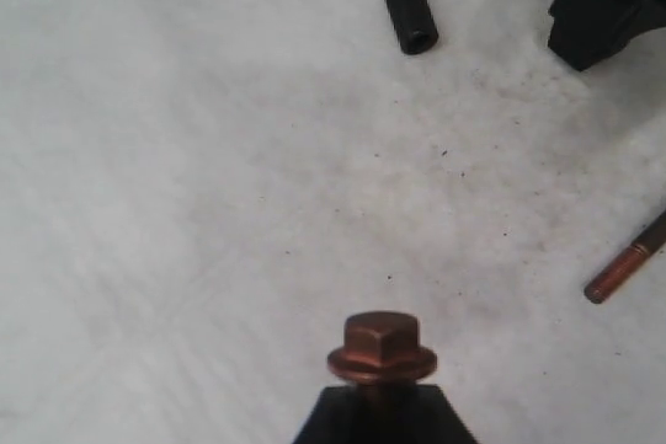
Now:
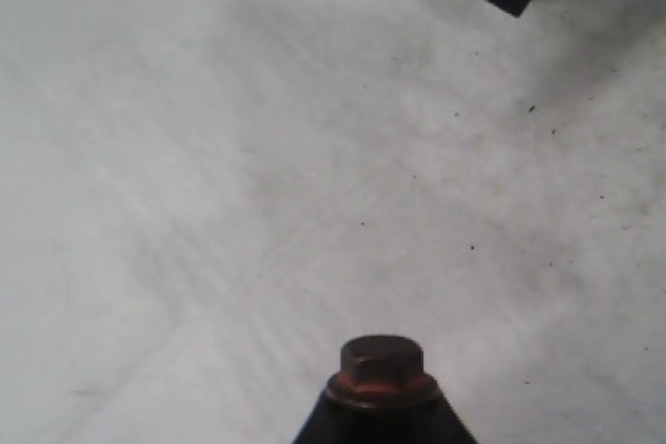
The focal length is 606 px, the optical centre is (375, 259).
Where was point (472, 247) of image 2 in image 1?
[389, 277]
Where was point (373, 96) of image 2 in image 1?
[301, 136]
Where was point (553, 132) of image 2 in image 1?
[463, 174]
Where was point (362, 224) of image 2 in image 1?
[287, 253]
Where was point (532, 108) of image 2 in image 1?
[444, 153]
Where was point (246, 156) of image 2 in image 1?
[177, 187]
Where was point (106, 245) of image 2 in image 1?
[32, 269]
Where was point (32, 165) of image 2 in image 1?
out of view
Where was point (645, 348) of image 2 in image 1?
[544, 372]
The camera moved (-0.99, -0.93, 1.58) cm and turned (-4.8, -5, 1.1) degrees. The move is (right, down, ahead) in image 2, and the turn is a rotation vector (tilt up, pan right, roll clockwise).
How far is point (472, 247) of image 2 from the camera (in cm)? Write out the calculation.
In image 1: (389, 277)
Lens distortion: small
With the camera's turn undone = (389, 277) rotated by (4.8, 5, -1.1) degrees = (442, 225)
Disparity in x = 442 − 472 = -30 px
Pixels from centre = 442 − 375 = 67 px
Depth = (focal length × move right − pixels from centre × move ahead) ÷ disparity = (606 × (-0.99) − 67 × 1.58) ÷ (-30) = (-599.94 − 105.86) ÷ (-30) = -705.8 ÷ (-30) = 23.5 cm
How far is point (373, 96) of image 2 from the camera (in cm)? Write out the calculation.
In image 1: (301, 136)
Lens distortion: small
With the camera's turn undone = (301, 136) rotated by (4.8, 5, -1.1) degrees = (350, 84)
Disparity in x = 350 − 373 = -23 px
Pixels from centre = 350 − 375 = -25 px
Depth = (focal length × move right − pixels from centre × move ahead) ÷ disparity = (606 × (-0.99) − (-25) × 1.58) ÷ (-23) = (-599.94 − (-39.5)) ÷ (-23) = -560.44 ÷ (-23) = 24.4 cm
